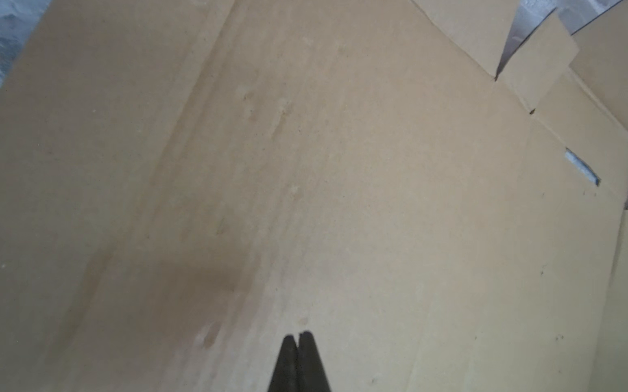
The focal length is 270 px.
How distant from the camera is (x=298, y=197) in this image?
0.13 metres

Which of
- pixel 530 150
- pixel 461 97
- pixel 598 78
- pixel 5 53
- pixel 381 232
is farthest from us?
pixel 598 78

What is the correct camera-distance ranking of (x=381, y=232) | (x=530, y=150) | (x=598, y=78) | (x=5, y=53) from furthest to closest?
(x=598, y=78) → (x=530, y=150) → (x=381, y=232) → (x=5, y=53)

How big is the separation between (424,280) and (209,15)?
0.17m

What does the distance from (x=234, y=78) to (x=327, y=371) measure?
0.14 meters

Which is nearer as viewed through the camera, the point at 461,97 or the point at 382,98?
the point at 382,98

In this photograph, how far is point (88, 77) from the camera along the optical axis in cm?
9.6

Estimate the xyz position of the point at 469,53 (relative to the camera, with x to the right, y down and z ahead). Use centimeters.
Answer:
(10.1, -8.8, 18.5)

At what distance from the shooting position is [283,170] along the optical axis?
131 millimetres

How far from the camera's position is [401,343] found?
6.32 inches

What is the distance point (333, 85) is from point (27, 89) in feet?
0.41

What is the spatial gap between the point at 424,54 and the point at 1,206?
8.23 inches

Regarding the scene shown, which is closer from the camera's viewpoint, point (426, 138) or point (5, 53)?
point (5, 53)

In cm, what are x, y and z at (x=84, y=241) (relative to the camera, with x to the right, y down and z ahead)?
(-8.5, 1.6, 9.6)

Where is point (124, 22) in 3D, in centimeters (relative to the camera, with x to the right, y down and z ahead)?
(-7.4, -6.3, 10.1)

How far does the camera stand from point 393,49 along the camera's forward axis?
16.0cm

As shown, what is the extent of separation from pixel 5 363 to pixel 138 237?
55 mm

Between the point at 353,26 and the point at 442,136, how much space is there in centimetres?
8.2

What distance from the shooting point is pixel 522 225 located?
0.21m

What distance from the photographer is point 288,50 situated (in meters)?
0.13

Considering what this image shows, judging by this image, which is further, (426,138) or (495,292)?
(495,292)

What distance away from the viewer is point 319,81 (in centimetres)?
14.0

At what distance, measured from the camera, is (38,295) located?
9.0cm
